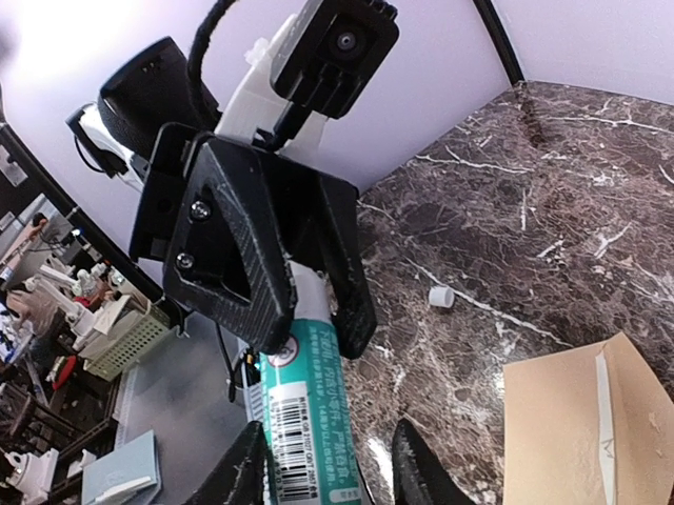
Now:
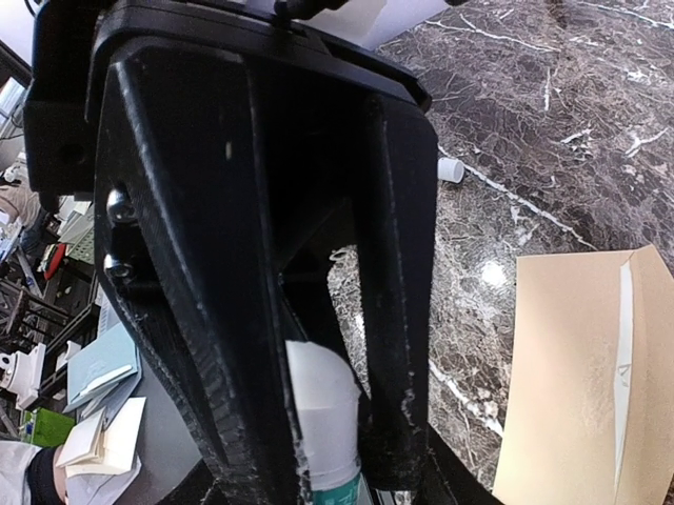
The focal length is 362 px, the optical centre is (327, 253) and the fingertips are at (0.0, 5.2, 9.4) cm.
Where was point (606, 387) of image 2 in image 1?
[592, 462]
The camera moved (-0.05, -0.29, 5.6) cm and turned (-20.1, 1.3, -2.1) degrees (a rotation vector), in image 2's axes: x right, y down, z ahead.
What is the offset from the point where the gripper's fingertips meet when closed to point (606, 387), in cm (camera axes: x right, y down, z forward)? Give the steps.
Match in image 1: (592, 462)
Lens distortion: too large to triangulate
Depth by eye ≈ 19.2 cm
Right of the camera ≈ 19.9 cm
Down from the camera ≈ 9.6 cm
From the fingertips = (right, down, depth) - fingertips = (19.9, 9.6, 19.2) - (0.0, 5.2, 9.4) = (19.9, 4.4, 9.8) cm
Is that point where the fingertips would close? no
